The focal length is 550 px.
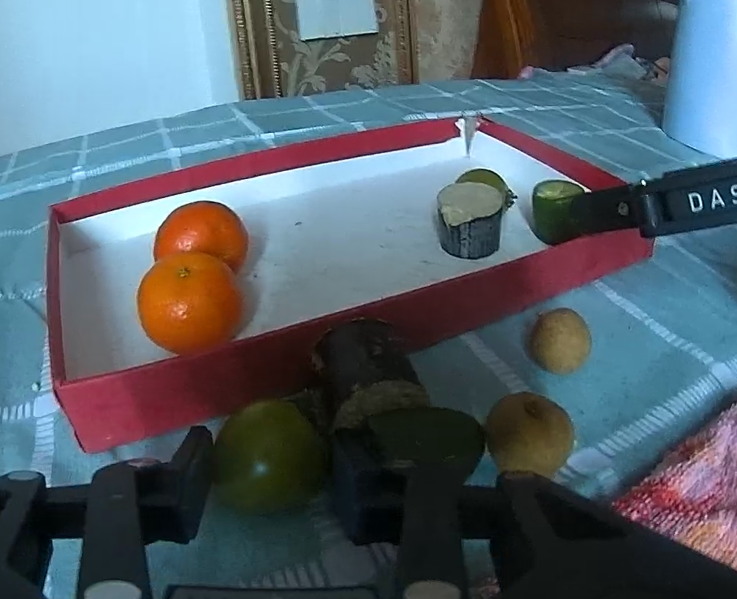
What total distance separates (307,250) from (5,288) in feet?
0.587

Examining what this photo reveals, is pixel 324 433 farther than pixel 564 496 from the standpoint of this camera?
Yes

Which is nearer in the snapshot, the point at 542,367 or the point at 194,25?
the point at 542,367

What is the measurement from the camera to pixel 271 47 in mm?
813

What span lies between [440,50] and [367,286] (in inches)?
41.14

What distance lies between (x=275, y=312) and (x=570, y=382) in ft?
0.431

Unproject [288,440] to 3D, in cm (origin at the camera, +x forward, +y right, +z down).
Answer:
(14.6, -2.1, 3.9)

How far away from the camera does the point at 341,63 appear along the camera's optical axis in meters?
0.921

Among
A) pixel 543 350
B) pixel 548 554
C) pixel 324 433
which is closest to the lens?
pixel 548 554

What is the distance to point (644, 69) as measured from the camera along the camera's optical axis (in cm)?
143.1

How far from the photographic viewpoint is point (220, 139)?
49.3cm

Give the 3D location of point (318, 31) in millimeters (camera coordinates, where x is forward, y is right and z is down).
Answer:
(863, -71, -464)

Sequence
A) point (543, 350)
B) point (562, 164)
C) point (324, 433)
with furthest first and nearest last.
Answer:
point (562, 164) → point (543, 350) → point (324, 433)

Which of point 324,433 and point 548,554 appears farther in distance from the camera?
point 324,433

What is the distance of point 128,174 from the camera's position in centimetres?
42.6

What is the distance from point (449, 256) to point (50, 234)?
21.3cm

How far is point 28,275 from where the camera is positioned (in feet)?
0.913

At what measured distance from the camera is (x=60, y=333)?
0.193 metres

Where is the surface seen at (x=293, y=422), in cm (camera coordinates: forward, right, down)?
(15.0, -2.1, 3.5)

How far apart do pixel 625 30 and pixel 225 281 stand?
1765mm

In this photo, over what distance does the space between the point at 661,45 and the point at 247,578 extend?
2171mm

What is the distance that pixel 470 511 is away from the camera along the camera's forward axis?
3.71 inches

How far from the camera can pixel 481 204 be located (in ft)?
0.897
